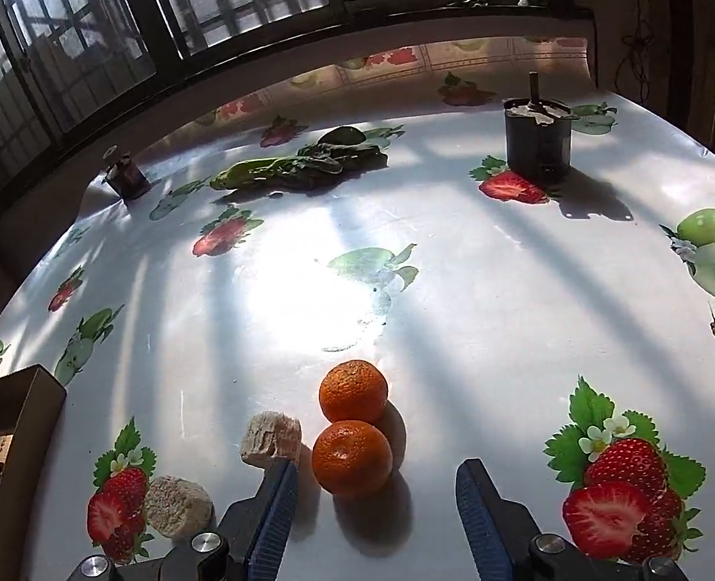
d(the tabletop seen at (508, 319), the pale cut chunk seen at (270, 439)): 137 mm
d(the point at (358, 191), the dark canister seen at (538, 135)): 163 mm
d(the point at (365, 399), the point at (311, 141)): 416 mm
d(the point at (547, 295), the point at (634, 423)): 91 mm
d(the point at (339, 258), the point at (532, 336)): 144 mm
